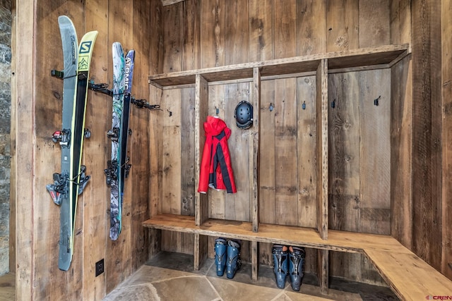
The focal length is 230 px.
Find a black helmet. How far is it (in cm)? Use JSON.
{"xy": [244, 115], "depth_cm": 212.7}
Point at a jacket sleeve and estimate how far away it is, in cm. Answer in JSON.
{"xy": [205, 166], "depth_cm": 209.8}
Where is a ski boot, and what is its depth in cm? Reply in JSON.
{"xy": [280, 264], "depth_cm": 193.7}
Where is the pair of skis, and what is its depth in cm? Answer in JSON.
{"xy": [78, 134], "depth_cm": 156.2}
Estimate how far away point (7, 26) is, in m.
2.02
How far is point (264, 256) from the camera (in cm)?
221.6
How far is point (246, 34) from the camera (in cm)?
222.6
